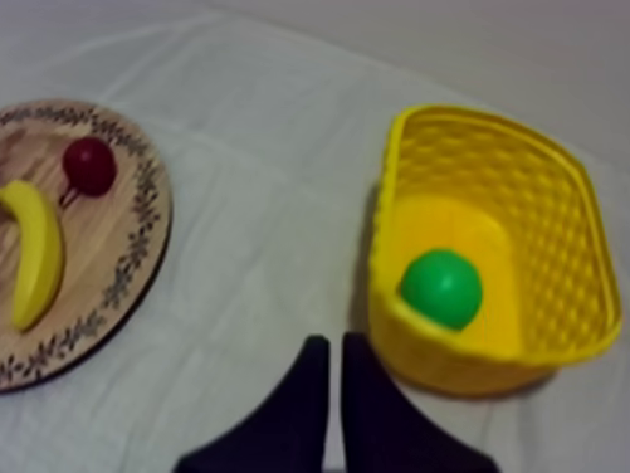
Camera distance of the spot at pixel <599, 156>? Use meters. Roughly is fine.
0.52 meters

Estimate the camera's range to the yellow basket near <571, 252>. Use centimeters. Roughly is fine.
35 centimeters

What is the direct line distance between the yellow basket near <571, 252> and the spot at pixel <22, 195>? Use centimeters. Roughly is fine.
44 centimeters

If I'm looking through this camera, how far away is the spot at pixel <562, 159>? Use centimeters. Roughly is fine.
37 centimeters

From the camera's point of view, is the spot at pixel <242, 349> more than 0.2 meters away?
yes

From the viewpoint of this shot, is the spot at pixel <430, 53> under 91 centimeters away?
yes

